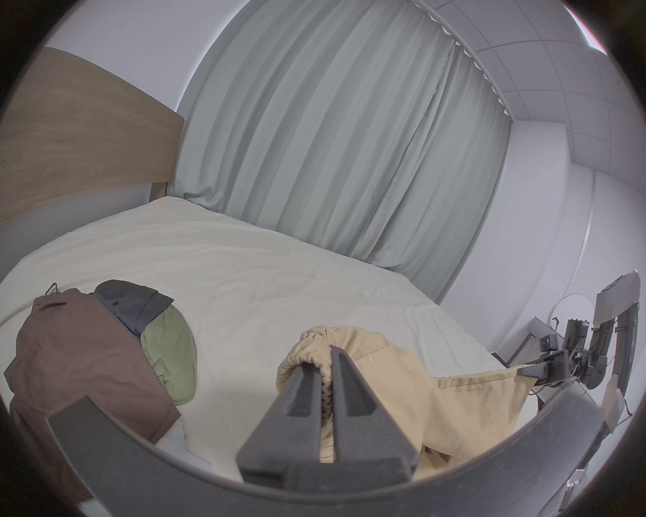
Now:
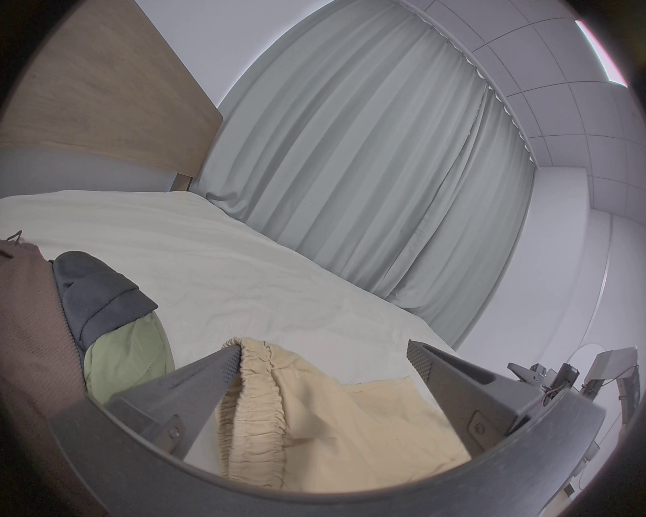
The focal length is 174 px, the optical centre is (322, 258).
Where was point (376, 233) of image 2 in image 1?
[348, 202]
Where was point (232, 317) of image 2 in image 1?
[224, 296]
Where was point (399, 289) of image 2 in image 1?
[377, 251]
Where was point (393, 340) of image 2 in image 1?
[363, 297]
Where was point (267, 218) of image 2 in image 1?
[244, 205]
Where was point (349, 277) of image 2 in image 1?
[328, 245]
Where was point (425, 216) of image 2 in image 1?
[394, 180]
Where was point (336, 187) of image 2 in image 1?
[303, 164]
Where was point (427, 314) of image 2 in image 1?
[407, 271]
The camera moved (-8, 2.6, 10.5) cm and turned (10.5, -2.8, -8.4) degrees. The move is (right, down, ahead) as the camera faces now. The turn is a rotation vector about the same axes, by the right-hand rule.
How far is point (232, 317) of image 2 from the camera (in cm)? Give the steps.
Match in image 1: (224, 296)
Lens distortion: too large to triangulate
Depth by eye ~ 27.4 cm
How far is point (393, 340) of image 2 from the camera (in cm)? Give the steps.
Match in image 1: (363, 297)
Lens distortion: too large to triangulate
Depth by eye ~ 58.0 cm
